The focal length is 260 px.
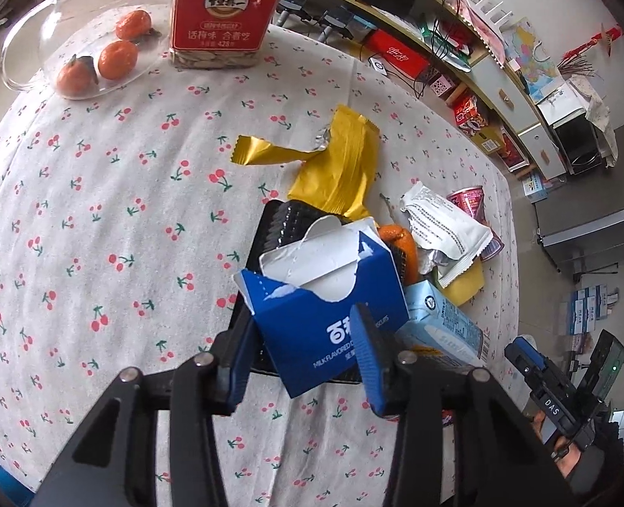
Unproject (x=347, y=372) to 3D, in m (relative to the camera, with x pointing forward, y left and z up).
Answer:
(0.144, -0.022, -0.073)

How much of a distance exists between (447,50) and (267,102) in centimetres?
97.0

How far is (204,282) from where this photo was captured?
0.497 feet

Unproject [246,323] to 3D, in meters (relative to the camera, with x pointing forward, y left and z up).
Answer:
(0.097, 0.026, -0.028)

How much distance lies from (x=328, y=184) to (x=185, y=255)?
11.3cm

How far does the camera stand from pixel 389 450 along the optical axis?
184mm

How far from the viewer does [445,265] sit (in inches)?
7.78

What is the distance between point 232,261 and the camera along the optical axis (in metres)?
0.16

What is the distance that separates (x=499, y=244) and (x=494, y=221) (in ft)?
0.38

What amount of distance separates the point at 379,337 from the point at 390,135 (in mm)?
235

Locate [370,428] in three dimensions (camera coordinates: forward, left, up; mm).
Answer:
(182, -52, -151)

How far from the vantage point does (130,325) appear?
4.96 inches

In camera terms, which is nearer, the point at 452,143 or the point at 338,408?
the point at 338,408

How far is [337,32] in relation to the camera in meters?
0.77

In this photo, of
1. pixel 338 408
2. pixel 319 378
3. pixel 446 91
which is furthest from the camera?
pixel 446 91

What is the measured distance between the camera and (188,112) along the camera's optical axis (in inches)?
6.42

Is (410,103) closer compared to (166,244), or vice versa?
(166,244)

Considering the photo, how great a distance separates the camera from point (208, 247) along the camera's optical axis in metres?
0.16

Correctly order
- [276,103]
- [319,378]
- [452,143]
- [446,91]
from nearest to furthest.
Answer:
[319,378] → [276,103] → [452,143] → [446,91]

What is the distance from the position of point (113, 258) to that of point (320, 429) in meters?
0.19

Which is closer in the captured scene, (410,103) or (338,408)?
(338,408)

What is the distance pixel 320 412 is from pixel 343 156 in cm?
19.7

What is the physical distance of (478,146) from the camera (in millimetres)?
1015
